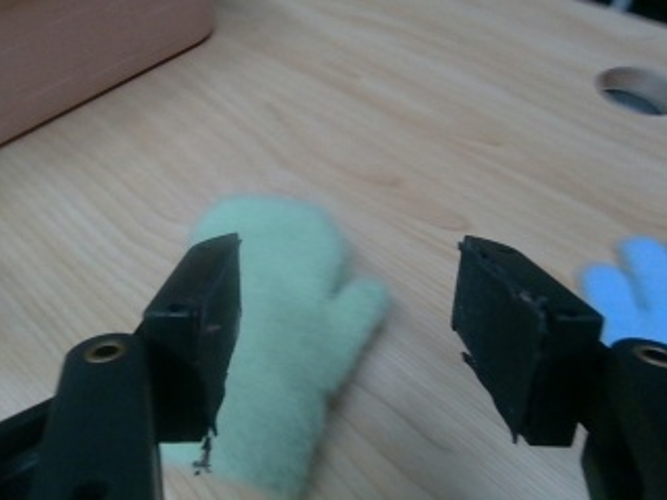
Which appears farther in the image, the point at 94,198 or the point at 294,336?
the point at 94,198

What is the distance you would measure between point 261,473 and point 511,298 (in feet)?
0.361

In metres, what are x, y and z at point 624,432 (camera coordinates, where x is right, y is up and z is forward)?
(0.038, -0.024, 0.062)

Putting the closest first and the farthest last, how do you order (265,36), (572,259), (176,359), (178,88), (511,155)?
(176,359)
(572,259)
(511,155)
(178,88)
(265,36)

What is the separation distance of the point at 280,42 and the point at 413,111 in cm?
11.2

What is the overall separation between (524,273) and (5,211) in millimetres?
245

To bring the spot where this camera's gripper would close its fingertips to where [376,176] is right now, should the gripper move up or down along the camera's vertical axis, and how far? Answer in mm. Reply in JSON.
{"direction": "up", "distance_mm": 46}

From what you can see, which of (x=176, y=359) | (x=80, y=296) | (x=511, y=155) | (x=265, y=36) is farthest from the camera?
(x=265, y=36)

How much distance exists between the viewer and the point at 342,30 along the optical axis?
32.5 centimetres

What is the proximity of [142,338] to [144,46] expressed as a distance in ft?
0.873

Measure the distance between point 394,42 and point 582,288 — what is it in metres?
0.207

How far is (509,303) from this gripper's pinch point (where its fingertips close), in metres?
0.043

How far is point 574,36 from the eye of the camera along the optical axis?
12.92 inches

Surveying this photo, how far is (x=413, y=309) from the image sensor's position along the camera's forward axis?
0.197m

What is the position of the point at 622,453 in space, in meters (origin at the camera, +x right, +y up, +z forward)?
(0.040, -0.028, 0.066)

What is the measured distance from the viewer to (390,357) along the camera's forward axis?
0.604ft

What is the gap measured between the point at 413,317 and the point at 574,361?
0.400ft

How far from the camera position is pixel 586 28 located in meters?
0.335

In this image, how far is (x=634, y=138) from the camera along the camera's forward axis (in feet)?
0.873

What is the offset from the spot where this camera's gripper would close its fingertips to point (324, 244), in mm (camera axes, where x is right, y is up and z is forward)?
(-6, 9, 82)

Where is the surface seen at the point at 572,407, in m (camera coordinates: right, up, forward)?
(0.039, -0.026, 0.076)

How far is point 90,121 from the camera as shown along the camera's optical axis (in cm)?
26.0

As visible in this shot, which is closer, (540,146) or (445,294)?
(445,294)

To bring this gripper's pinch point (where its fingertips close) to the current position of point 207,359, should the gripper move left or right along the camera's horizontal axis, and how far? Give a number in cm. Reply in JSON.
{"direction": "left", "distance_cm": 2.3}

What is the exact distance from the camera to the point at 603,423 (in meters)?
0.070

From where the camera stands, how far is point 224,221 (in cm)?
19.7
